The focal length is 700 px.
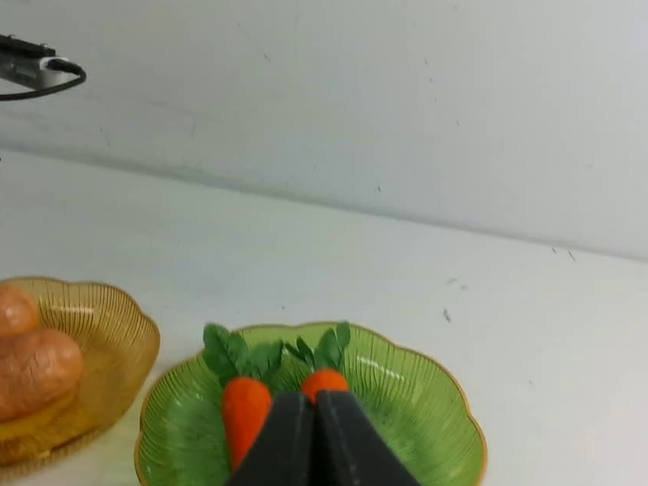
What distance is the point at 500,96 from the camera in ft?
2.590

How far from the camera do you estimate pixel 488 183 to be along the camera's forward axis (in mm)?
842

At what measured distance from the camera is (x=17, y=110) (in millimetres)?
1003

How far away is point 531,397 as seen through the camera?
0.600 meters

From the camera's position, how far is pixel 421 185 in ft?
2.856

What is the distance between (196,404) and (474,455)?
0.214 metres

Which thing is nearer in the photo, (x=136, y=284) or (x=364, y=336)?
(x=364, y=336)

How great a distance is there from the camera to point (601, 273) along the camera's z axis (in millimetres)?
788

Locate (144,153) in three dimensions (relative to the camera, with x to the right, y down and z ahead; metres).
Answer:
(-0.251, -0.126, 0.974)

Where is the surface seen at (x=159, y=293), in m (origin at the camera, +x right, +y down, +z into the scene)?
(-0.172, 0.053, 0.722)

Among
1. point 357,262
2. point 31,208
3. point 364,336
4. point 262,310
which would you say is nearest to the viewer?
point 364,336

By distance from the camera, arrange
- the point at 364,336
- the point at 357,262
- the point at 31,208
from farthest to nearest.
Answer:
1. the point at 31,208
2. the point at 357,262
3. the point at 364,336

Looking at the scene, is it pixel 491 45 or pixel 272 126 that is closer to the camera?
pixel 491 45

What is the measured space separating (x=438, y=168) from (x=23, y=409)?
0.537 metres

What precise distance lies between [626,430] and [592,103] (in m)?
0.358

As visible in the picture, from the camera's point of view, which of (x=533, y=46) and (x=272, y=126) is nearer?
(x=533, y=46)

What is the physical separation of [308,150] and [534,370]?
40.7cm

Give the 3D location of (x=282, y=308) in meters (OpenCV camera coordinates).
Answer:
(-0.042, 0.067, 0.704)

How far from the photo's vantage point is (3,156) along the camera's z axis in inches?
40.63

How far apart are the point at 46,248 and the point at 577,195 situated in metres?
0.611

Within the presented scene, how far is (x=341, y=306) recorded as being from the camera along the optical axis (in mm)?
713

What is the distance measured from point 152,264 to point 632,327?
1.643ft

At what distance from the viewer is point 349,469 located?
0.087m
